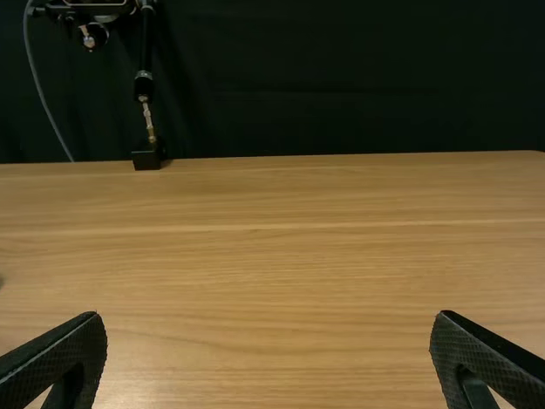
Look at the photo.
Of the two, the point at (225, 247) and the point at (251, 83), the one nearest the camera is the point at (225, 247).
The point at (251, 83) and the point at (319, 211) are 13.6 inches apart.
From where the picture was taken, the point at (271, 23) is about 24.3 inches away.
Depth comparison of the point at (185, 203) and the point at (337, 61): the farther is the point at (337, 61).
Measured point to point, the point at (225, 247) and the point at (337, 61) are 17.5 inches apart.
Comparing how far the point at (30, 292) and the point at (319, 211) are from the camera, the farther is the point at (319, 211).
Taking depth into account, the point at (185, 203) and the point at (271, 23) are 14.9 inches apart.
